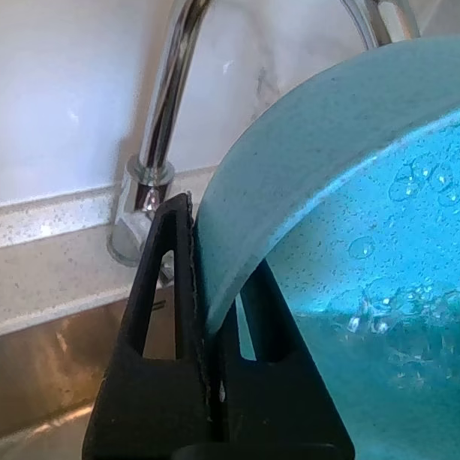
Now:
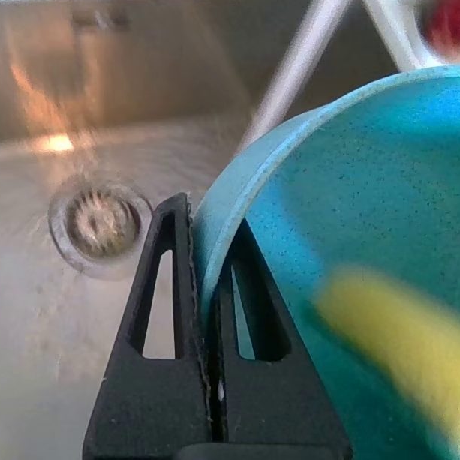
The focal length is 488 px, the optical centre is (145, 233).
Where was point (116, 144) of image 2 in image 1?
hidden
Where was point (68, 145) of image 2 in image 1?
hidden
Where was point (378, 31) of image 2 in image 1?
hidden
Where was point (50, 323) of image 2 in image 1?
out of view
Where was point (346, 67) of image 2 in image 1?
hidden
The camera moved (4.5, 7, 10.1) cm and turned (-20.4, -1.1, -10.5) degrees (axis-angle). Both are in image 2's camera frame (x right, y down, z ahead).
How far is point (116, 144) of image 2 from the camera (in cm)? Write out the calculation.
In image 1: hidden, so can't triangulate
Estimated depth ≈ 56.5 cm
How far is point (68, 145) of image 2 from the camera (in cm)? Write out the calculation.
In image 1: hidden, so can't triangulate
Estimated depth ≈ 54.7 cm
